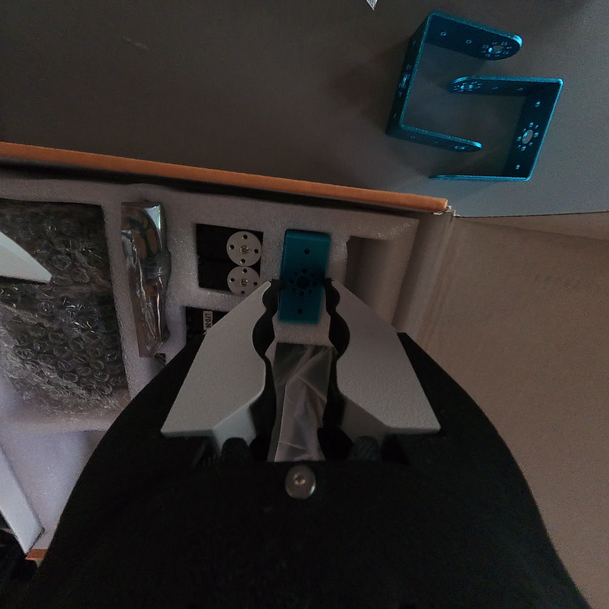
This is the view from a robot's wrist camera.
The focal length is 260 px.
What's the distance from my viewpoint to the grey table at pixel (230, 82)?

169 mm

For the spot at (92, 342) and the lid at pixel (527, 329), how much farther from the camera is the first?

31 mm

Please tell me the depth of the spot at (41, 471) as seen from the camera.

218 mm

